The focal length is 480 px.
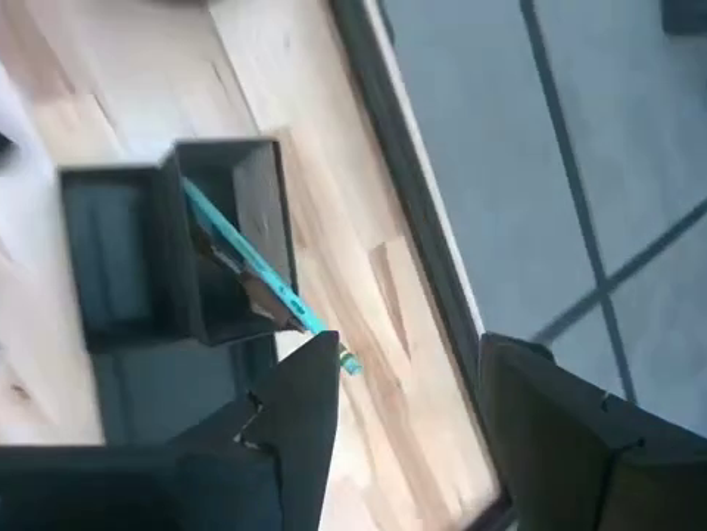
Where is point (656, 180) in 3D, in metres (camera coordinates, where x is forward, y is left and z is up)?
(2.230, -1.443, 0.404)

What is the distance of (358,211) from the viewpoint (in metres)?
0.396

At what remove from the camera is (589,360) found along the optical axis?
1992mm

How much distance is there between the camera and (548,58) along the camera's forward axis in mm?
1826

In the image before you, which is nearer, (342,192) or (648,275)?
(342,192)

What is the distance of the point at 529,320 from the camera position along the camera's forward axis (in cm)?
179.9

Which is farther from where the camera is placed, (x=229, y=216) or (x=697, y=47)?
(x=697, y=47)

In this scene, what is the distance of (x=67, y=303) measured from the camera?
0.962 feet

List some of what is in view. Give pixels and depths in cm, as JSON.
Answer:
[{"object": "organizer", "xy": [173, 235], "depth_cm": 28.7}]

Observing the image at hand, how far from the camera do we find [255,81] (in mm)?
349

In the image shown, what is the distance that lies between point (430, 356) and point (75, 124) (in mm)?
327

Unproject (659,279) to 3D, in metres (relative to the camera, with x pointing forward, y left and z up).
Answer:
(2.264, -1.480, -0.067)

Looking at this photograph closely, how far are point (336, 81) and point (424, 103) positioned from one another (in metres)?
1.241

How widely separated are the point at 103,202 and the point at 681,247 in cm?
275.0

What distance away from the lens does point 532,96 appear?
1.785m

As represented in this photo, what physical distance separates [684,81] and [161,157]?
9.264ft

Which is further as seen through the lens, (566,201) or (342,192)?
(566,201)

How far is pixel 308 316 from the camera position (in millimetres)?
252
